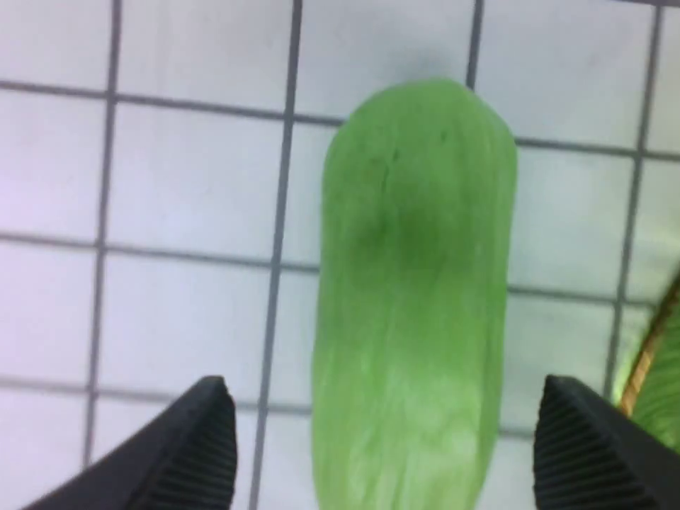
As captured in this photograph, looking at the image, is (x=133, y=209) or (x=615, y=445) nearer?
(x=615, y=445)

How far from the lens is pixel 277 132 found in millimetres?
177

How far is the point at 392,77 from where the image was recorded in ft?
0.57

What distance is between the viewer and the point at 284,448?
18.2 cm

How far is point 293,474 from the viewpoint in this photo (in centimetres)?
18.3

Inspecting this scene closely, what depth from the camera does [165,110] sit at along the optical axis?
0.18 metres

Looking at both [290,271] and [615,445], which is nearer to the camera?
[615,445]

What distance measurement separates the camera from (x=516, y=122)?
0.568 ft

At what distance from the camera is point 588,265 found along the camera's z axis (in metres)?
0.17

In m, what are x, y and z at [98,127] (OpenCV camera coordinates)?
(-0.065, -0.035, 0.179)

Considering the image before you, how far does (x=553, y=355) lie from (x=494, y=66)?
8.2 centimetres

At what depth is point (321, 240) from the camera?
17.5cm

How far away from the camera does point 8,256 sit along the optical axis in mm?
182

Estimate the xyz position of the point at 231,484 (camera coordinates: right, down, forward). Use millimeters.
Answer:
(-19, 40, 112)

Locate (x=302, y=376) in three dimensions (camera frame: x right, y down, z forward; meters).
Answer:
(-0.010, 0.034, 0.181)

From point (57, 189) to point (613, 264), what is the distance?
0.506 ft

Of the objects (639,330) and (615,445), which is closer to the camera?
(615,445)

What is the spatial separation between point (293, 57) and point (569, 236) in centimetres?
9.0

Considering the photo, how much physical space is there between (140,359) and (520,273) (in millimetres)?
109

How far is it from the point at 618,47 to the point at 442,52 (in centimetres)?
4.7

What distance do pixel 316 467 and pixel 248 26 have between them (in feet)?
0.40
